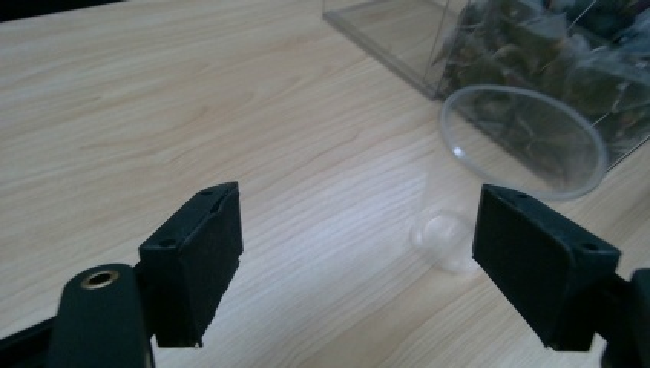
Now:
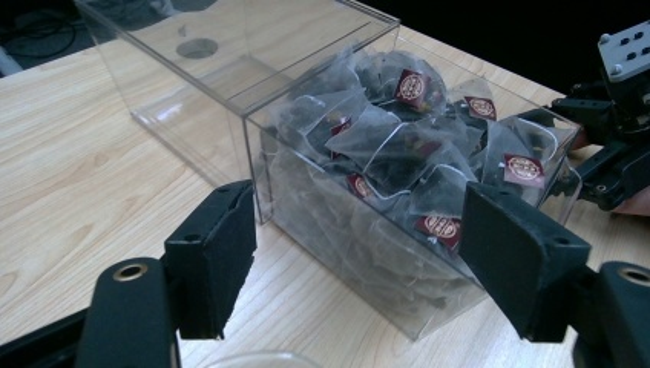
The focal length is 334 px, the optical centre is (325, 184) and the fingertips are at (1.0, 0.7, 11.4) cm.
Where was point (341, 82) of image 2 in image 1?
out of view
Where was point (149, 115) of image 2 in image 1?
[341, 17]
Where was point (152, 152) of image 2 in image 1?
[341, 41]
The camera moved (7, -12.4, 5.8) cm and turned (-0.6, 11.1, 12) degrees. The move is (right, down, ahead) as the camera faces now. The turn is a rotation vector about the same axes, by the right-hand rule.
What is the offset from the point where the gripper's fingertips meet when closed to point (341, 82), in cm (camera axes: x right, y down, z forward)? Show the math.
Same point in image 1: out of view, so can't triangulate
Depth by eye ≈ 20.7 cm
Right of the camera = (x − centre x) × depth ÷ focal length = (341 − 325) × 20.7 ÷ 334 = 1.0 cm
Down from the camera = (y − centre y) × depth ÷ focal length = (82 − 184) × 20.7 ÷ 334 = -6.3 cm
Offset = (right, down, depth) − fingertips = (1.0, -6.3, 20.7) − (1.0, 0.7, 11.4) = (0.0, -7.0, 9.3) cm
Is that point where the fingertips would close? no
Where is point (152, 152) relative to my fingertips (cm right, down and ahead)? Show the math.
Same point in image 1: (341, 41)
Lens distortion: small
Without the rotation = (341, 41) rotated by (0.6, -11.1, -12) degrees = (245, 41)
Disparity in y = 41 − 152 = -111 px
Pixels from centre = 41 − 184 = -143 px
Depth = (focal length × move down − pixels from centre × move ahead) ÷ disparity = (334 × (-12.4) − (-143) × 5.8) ÷ (-111) = (-4141.6 − (-829.4)) ÷ (-111) = -3312.2 ÷ (-111) = 29.8 cm
Right of the camera = (x − centre x) × depth ÷ focal length = (152 − 325) × 29.8 ÷ 334 = -15.4 cm
Down from the camera = (y − centre y) × depth ÷ focal length = (152 − 184) × 29.8 ÷ 334 = -2.9 cm
Offset = (right, down, depth) − fingertips = (-15.4, -2.9, 29.8) − (1.0, 0.7, 11.4) = (-16.4, -3.6, 18.4) cm
Is that point where the fingertips would close? no
